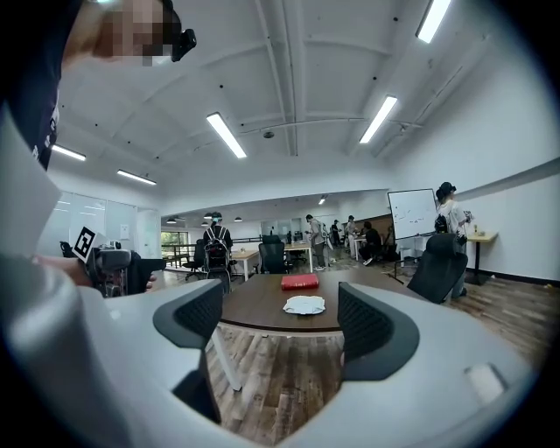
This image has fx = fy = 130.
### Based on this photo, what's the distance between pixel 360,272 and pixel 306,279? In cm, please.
52.1 centimeters

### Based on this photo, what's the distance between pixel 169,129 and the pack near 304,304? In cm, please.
408.2 centimeters

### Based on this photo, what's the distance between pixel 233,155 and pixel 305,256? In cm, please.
439.2 centimeters

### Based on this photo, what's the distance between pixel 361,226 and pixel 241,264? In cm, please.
458.6 centimeters

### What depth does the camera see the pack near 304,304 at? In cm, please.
63.0 centimeters

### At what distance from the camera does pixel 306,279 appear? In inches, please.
38.8 inches

